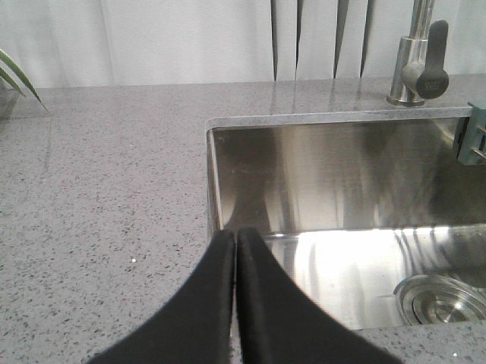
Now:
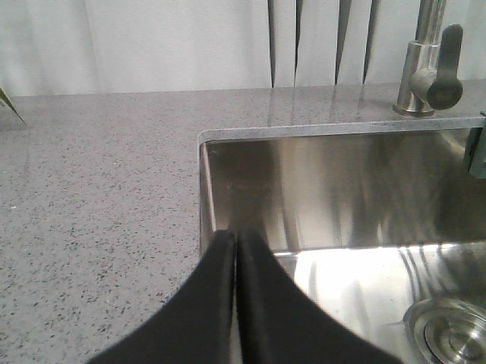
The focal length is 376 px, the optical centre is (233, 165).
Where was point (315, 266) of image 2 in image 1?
[314, 247]
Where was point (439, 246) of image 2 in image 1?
[431, 229]
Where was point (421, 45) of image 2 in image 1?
[411, 40]
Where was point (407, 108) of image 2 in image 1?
[399, 99]
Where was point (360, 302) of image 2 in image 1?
[355, 277]
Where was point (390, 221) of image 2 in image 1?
[385, 205]
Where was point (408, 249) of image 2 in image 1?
[402, 231]
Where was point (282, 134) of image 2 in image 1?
[282, 122]
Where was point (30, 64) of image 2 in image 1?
[50, 58]
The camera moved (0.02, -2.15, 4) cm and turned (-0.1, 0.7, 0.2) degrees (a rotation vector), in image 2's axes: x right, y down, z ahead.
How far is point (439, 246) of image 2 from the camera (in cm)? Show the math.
Match in image 1: (431, 229)
Lens distortion: small
Without the rotation = (431, 229) rotated by (0.1, -0.7, -0.2) degrees = (425, 227)
Shift in y = 227 - 246 = -19 px
Pixels from centre = 227 - 165 = 62 px
Depth = (focal length * move down - pixels from centre * move ahead) / shift = (376 * (-2.15) - 62 * 4) / (-19) = (-808.4 - 248) / (-19) = -1056.4 / (-19) = 55.6 cm
